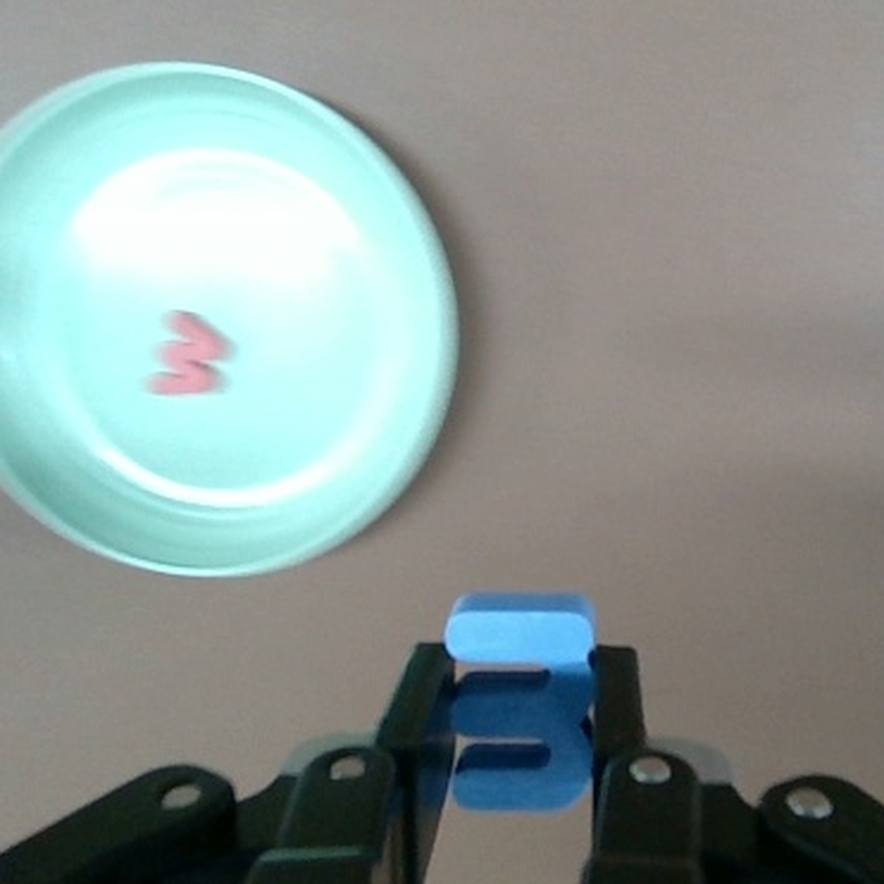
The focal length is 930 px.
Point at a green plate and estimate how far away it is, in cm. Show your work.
Position in the image: (194, 301)
Edge pixels: (193, 65), (193, 573)
Size in the image = 573 − 65 = 508 px
Real size ≈ 19.9 cm
Distance from the camera = focal length × real size / size in the image = 930 × 19.9 / 508 = 36.4 cm
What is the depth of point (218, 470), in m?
0.386
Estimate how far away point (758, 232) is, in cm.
37.9
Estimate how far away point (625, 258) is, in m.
0.381
